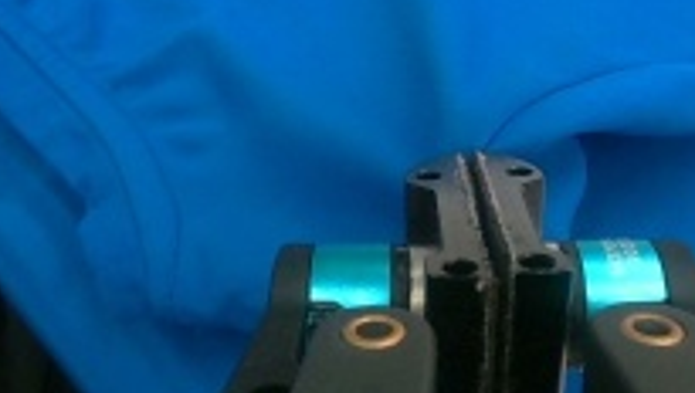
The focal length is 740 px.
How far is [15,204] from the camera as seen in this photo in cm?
18.9

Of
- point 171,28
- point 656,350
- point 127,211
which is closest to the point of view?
point 656,350

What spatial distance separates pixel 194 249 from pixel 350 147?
1.67 inches

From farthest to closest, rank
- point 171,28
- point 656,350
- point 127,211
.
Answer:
point 171,28 → point 127,211 → point 656,350

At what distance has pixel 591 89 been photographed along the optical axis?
7.03 inches

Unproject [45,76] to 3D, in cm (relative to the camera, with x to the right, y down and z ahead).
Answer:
(-7.6, -3.0, 19.1)

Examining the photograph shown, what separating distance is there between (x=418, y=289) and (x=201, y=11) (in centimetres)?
13.3

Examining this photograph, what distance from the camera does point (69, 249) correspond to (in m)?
0.181

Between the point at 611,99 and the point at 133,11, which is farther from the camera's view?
the point at 133,11

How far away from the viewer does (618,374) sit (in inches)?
2.58

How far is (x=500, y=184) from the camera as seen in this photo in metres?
0.108

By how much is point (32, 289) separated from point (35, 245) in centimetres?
1.1

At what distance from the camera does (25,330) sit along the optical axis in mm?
373

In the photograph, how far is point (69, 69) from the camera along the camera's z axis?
194 mm

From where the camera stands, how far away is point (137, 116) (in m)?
0.186

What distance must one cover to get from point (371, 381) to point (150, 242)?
112mm

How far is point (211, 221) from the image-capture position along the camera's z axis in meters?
0.171

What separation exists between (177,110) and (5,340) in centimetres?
23.8

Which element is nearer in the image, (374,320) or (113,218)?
(374,320)

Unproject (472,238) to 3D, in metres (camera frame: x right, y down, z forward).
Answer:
(0.016, 0.006, 0.095)

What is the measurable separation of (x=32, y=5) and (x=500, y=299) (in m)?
0.173

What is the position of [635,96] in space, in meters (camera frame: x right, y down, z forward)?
(0.070, -0.024, 0.176)
